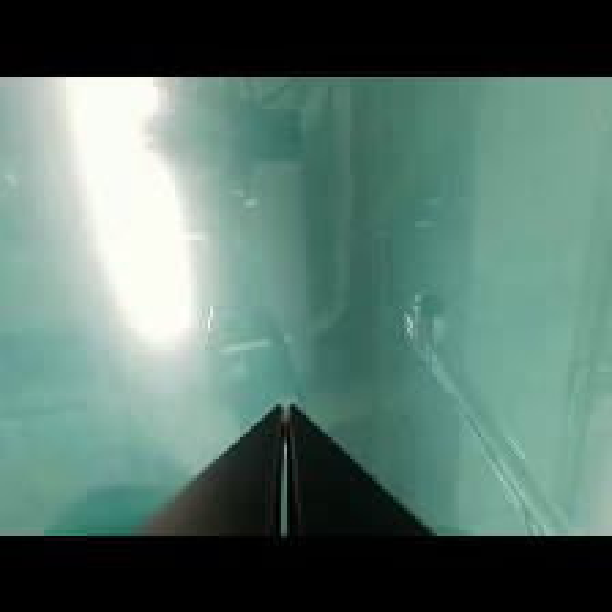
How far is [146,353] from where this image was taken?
0.349 metres

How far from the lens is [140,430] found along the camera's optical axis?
0.369 metres

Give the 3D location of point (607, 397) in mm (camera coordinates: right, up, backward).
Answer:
(188, -47, -383)

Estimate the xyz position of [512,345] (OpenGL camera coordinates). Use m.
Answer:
(0.126, -0.016, -0.364)

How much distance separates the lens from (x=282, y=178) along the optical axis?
31.4 centimetres

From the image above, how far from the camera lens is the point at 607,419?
0.390 meters

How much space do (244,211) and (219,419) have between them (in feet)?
0.398

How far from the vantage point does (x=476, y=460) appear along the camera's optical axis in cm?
39.7

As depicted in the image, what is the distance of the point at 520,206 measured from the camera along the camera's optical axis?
0.329 m

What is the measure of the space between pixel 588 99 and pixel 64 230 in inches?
10.11

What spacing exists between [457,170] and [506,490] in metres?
0.208

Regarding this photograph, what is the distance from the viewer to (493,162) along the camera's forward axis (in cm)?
31.9

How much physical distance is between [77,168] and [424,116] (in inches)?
6.43

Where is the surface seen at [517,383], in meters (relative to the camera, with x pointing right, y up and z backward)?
(0.133, -0.038, -0.375)

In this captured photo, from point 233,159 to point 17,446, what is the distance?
0.662 ft

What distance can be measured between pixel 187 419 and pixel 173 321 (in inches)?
2.42

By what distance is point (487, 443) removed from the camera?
392mm

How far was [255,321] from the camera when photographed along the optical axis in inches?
13.57
